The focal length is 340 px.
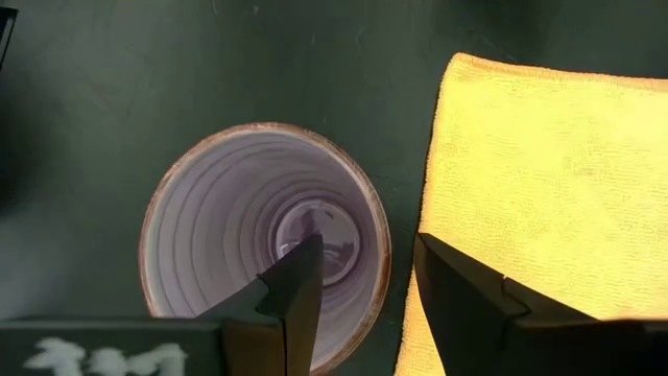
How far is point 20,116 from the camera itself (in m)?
0.257

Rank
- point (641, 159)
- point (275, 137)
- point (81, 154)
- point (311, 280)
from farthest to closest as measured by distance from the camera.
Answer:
point (81, 154)
point (641, 159)
point (275, 137)
point (311, 280)

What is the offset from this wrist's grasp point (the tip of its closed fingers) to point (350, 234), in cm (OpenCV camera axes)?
(-0.2, 0.7, 9.0)

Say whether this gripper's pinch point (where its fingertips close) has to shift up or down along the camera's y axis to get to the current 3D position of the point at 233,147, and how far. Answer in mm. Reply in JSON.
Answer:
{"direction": "up", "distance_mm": 34}

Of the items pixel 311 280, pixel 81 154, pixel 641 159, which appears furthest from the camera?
pixel 81 154

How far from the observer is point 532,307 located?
6.0 centimetres

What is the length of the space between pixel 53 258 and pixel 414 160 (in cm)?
25.8

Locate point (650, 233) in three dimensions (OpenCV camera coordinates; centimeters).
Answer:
(16.2, 2.2, 17.2)

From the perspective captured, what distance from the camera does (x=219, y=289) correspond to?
0.146 m

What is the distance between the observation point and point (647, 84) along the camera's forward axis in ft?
0.596

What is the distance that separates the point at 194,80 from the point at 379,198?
0.498 feet

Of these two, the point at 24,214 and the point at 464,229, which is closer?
the point at 464,229

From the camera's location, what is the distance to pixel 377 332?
195mm

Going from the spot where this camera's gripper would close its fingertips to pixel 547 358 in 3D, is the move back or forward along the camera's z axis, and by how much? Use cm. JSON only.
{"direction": "back", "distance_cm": 6.1}

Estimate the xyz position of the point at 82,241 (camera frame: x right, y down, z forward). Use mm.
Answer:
(-177, 36, 235)

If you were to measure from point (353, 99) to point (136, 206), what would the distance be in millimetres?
164

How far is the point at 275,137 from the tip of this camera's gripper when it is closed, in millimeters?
50

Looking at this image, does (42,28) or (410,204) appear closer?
(410,204)

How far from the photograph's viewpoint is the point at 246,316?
5.8 cm

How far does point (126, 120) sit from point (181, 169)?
16.1 cm

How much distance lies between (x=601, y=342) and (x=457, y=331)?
0.130 ft

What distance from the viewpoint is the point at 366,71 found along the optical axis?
214 mm

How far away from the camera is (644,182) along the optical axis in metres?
0.175

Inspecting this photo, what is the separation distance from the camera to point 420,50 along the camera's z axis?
0.210 metres

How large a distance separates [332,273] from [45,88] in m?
0.259

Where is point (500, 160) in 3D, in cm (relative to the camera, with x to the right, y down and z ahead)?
(9.2, -1.7, 18.8)
